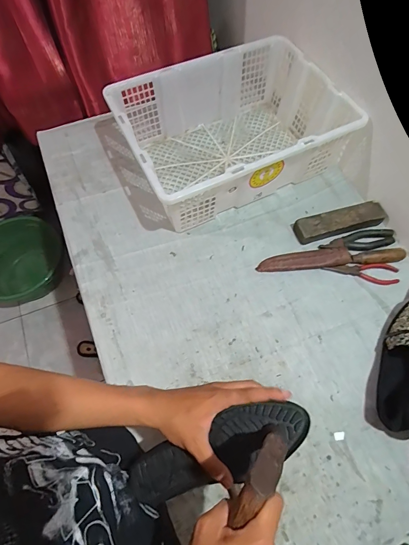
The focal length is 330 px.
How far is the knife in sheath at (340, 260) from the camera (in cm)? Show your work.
Endpoints: (258, 264), (406, 252)
True size ≈ 32.0 cm
Size in the image = √((406 − 258)² + (264 − 252)²) = 148 px
Depth = focal length × true size ÷ size in the image = 330 × 32.0 ÷ 148 = 71.4 cm
